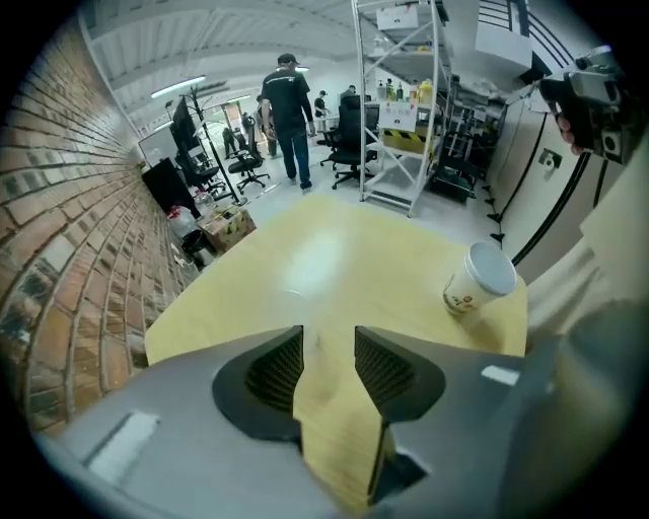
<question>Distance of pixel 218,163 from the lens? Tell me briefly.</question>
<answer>It's about 157.0cm away.</answer>
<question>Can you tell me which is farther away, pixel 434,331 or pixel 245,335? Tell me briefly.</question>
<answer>Pixel 245,335, by depth.</answer>
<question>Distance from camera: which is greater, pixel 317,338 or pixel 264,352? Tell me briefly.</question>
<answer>That's pixel 317,338.</answer>
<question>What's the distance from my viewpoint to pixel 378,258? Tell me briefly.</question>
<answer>The camera is 26.7cm from pixel 378,258.</answer>
